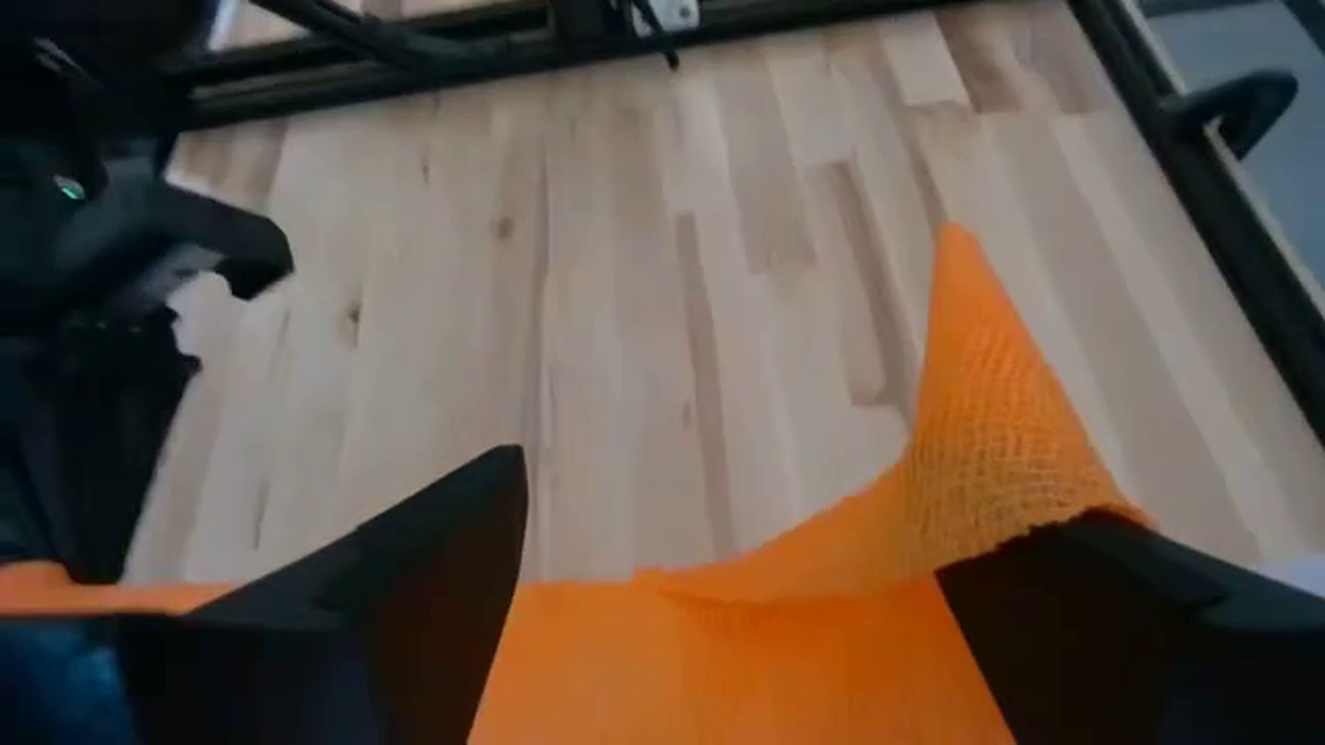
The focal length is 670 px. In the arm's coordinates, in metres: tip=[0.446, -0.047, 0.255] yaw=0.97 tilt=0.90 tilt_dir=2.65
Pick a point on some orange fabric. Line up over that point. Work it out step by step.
Orange fabric: at (789, 644)
Going straight down, the gripper lands at: (753, 669)
Error right in the image ≈ 0.018 m
Error up in the image ≈ 0.010 m
Image right, in the arm's axes = (cos(yaw), sin(yaw)) = (cos(0.97), sin(0.97)) = (0.565, 0.825)
Image up, in the arm's axes = (-sin(yaw), cos(yaw)) = (-0.825, 0.565)
Move = error right · image right + error up · image up = 0.018 · (0.565, 0.825) + 0.010 · (-0.825, 0.565) = (0.002, 0.020) m
New position = tip + move = (0.446, -0.047) + (0.002, 0.020) = (0.448, -0.027) m
Length of the move = √(0.002² + 0.020²) = 0.02010 m
Lined up to begin with (within 0.02 m)? 0.02010 ≥ 0.02, so no
